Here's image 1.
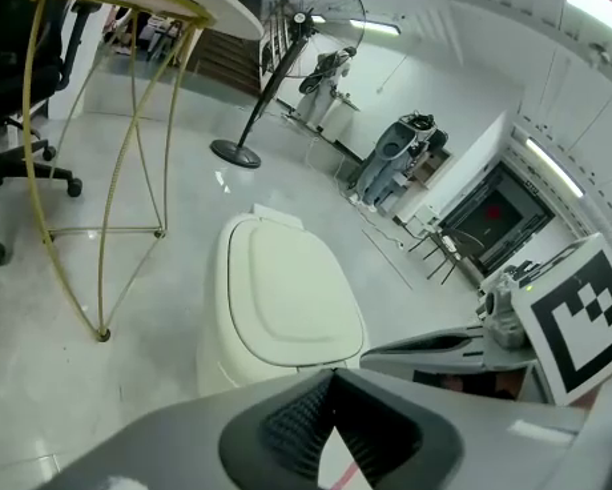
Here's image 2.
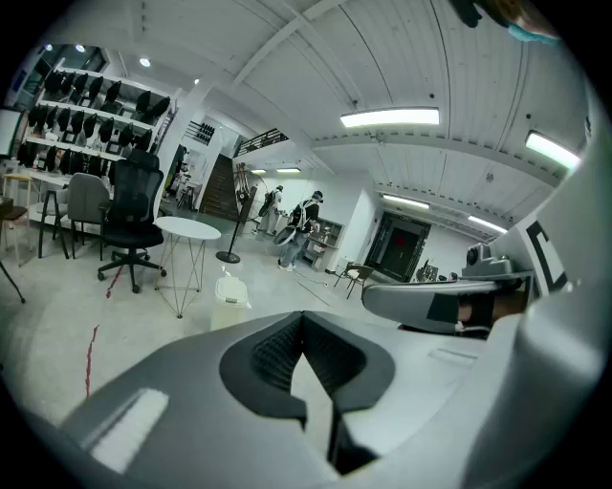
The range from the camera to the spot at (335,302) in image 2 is 2.2 m.
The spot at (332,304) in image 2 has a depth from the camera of 2.1 m.
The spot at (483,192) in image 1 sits 4.1 m from the camera.
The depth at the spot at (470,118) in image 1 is 2.1 m.
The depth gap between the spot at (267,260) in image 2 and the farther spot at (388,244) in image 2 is 2.5 m.
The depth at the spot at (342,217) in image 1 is 1.8 m.
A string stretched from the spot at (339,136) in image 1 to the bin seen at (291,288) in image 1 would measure 4.0 m.
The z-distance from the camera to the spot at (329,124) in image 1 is 3.4 m.
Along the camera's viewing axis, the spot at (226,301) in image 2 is 0.8 m out.
